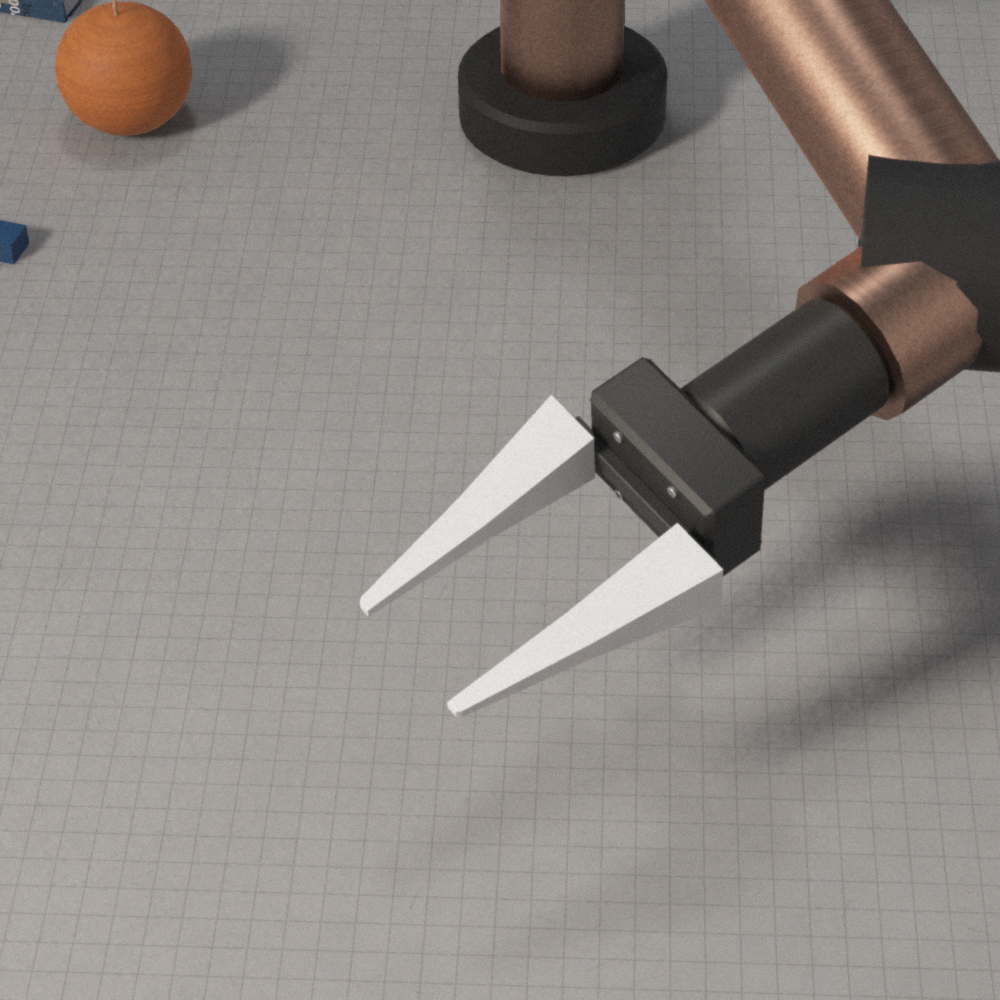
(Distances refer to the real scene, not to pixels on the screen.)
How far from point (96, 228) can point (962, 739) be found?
55.7cm

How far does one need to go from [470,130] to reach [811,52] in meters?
0.344

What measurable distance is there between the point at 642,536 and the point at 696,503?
19.6cm

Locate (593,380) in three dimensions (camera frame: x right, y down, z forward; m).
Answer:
(0.047, -0.060, 1.262)

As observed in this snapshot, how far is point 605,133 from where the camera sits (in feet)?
4.484

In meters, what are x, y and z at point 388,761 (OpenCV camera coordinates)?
(-0.048, 0.112, 1.083)

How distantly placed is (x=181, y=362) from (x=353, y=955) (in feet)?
1.251

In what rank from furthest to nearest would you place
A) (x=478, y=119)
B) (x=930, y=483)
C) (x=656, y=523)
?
(x=478, y=119) > (x=930, y=483) > (x=656, y=523)

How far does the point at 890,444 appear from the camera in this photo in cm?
122.4

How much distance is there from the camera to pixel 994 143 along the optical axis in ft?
4.599

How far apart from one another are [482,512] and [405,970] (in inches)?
7.29

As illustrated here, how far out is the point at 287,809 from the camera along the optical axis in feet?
3.493

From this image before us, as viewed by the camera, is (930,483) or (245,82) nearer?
(930,483)

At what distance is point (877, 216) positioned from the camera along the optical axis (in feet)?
3.401

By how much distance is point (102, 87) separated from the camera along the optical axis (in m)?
1.373

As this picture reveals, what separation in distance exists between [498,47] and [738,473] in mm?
501

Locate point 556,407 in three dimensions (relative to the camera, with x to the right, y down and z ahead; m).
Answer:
(0.023, -0.038, 1.027)

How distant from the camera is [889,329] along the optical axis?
1.021m

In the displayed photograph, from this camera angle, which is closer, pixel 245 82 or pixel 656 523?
pixel 656 523

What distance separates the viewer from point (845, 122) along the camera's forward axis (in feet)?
3.533

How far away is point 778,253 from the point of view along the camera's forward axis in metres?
1.334

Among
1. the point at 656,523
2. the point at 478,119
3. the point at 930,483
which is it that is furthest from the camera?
the point at 478,119
